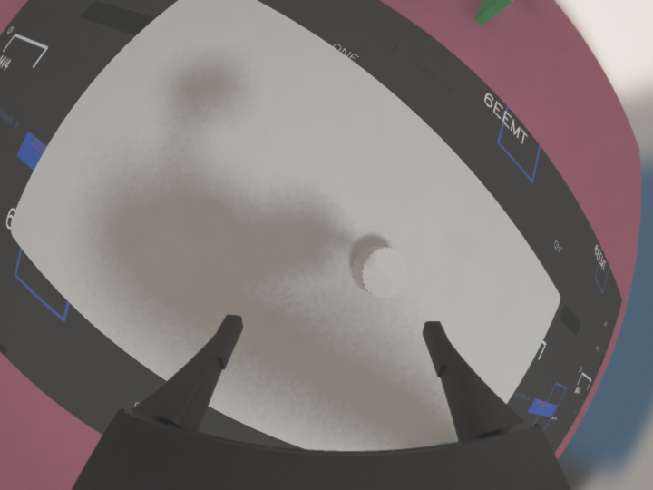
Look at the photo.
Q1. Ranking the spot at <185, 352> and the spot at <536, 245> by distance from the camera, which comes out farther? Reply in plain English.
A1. Of the spot at <185, 352> and the spot at <536, 245>, the one sitting further away is the spot at <536, 245>.

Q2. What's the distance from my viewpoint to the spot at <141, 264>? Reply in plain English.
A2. The spot at <141, 264> sits 0.188 m from the camera.

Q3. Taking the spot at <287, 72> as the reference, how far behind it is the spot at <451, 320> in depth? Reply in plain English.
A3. The range offset of the spot at <451, 320> beyond the spot at <287, 72> is 0.052 m.

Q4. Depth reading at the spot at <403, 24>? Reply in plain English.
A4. Measured from the camera, the spot at <403, 24> is 0.238 m away.

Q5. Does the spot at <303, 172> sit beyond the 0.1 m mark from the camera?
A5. Yes

